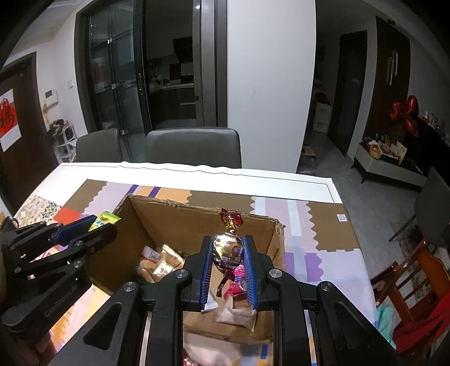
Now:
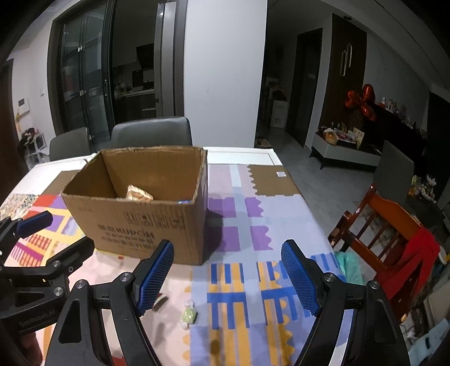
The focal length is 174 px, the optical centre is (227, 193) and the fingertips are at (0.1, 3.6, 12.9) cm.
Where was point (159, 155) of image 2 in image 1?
[212, 218]
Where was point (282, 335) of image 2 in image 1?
out of view
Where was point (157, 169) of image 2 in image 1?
[208, 229]
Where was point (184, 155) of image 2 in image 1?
[250, 224]
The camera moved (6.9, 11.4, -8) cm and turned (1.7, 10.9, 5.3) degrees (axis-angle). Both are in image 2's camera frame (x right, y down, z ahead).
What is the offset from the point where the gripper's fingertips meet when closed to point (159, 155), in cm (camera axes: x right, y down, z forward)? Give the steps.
Match in image 1: (212, 218)
Lens distortion: small
Without the rotation = (212, 218) rotated by (-1.7, -10.9, -5.3) degrees = (180, 227)
Shift in y = 227 − 155 = 72 px
Pixels from centre = 227 − 193 = 34 px
Depth = (focal length × move down − pixels from centre × move ahead) ÷ shift = (174 × 11.4 − 34 × (-8)) ÷ 72 = (1983.6 − (-272)) ÷ 72 = 2255.6 ÷ 72 = 31.3 cm
Right of the camera ≈ -13.3 cm
Down from the camera ≈ -7.4 cm
From the fingertips = (right, down, depth) − fingertips = (-13.3, -7.4, 31.3) − (0.1, 3.6, 12.9) = (-13.4, -11.0, 18.4) cm
Between the fingers? no
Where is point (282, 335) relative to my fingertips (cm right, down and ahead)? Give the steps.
Match in image 1: out of view, so can't triangulate
Depth ≈ 18.7 cm
Right of the camera ≈ 8.2 cm
Down from the camera ≈ 21.3 cm
From the fingertips = (right, down, depth) − fingertips = (8.2, 21.3, 18.7) − (0.1, 3.6, 12.9) = (8.1, 17.7, 5.8) cm
Between the fingers? no
